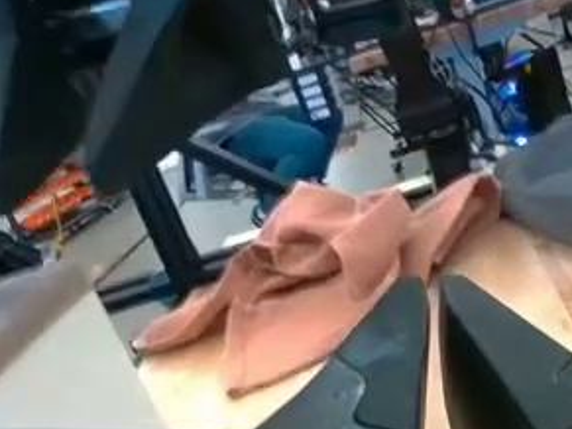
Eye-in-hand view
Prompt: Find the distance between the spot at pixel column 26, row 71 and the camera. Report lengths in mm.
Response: 190 millimeters

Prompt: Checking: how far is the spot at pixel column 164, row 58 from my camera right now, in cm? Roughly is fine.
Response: 18 centimeters

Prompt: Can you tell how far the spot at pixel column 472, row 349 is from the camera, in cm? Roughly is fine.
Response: 8 centimeters

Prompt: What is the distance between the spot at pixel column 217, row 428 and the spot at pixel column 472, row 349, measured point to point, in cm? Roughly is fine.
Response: 45 centimeters

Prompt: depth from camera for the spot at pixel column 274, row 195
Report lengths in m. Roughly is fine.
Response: 0.80 meters

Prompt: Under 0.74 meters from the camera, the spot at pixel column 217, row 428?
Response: Yes

